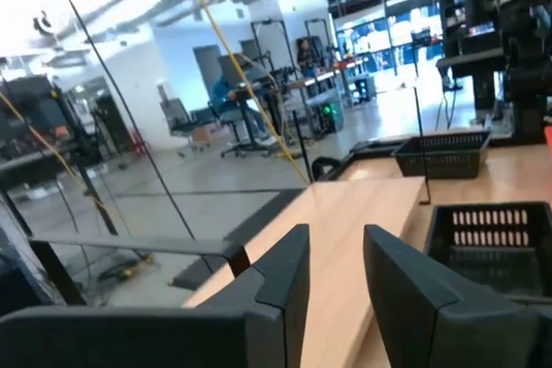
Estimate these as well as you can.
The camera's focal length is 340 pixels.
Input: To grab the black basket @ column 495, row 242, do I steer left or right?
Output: right
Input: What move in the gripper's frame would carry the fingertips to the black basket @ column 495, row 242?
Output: 209 millimeters to the right, 139 millimeters down, 245 millimeters forward.
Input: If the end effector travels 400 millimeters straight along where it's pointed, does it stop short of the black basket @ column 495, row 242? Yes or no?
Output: No.
